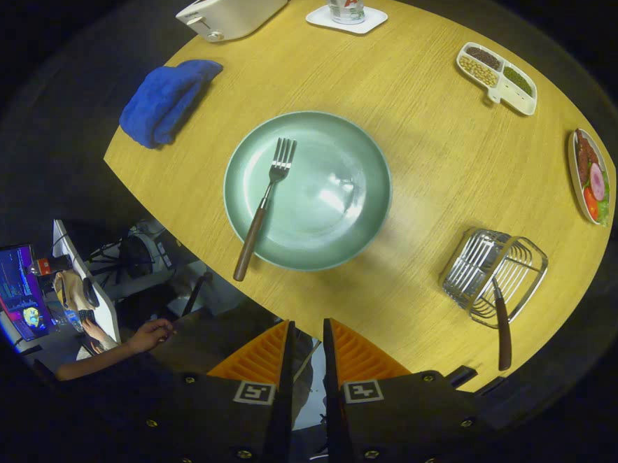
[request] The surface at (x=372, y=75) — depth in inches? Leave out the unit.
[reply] 9.5
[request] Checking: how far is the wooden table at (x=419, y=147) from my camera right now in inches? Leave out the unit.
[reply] 9.6
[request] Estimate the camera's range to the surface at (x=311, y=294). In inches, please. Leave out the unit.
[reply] 11.5
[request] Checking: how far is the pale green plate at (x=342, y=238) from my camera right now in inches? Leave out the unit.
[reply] 10.3
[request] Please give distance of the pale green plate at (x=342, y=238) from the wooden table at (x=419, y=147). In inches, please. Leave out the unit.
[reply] 6.4
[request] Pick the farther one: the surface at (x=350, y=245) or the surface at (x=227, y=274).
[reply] surface at (x=227, y=274)
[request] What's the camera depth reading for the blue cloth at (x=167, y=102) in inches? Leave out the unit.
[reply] 9.4
